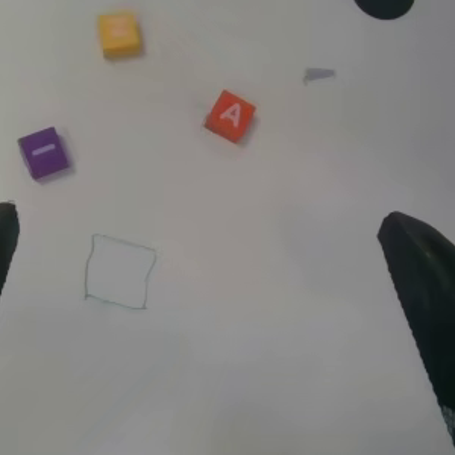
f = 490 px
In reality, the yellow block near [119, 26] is 3.0 cm wide.
